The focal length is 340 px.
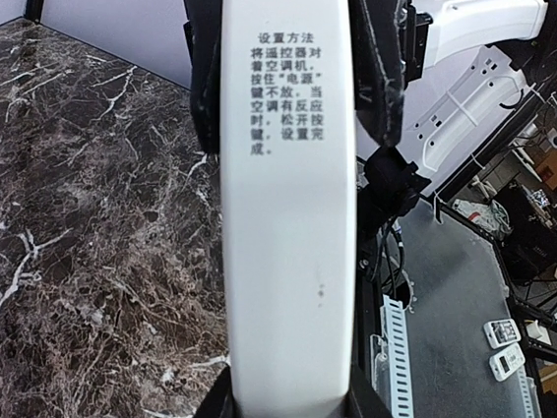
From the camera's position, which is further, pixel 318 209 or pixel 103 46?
pixel 103 46

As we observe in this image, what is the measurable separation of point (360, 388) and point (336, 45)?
0.08 m

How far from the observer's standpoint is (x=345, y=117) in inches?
2.64

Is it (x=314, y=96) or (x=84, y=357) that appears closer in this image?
(x=314, y=96)

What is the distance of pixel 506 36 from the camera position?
0.26 m

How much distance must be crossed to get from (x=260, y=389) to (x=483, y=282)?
2.432ft

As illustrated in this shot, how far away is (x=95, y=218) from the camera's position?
0.32 meters

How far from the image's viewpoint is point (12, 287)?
230mm

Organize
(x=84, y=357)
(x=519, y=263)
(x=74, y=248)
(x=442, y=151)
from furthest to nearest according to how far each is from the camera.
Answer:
(x=519, y=263)
(x=442, y=151)
(x=74, y=248)
(x=84, y=357)

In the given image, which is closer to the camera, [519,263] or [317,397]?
[317,397]

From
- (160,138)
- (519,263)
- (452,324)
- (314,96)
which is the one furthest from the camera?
(519,263)

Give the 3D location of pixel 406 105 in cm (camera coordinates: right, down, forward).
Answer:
(25.9, -20.7, 62.5)

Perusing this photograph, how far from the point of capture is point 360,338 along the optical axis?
390mm

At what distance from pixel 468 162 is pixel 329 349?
755mm

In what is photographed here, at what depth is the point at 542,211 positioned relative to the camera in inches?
100.84

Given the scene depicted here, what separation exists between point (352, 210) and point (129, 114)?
0.46 m

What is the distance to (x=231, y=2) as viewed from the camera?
0.213 ft

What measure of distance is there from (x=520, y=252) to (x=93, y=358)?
326.9 centimetres

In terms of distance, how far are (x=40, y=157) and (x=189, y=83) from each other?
1.204 feet

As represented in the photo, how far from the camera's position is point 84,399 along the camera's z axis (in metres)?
0.21

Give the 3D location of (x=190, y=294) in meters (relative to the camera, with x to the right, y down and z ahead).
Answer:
(-0.088, 0.086, 0.324)

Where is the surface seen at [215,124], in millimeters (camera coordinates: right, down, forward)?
(-15, -20, 76)

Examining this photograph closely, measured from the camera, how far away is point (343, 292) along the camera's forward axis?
0.07 metres
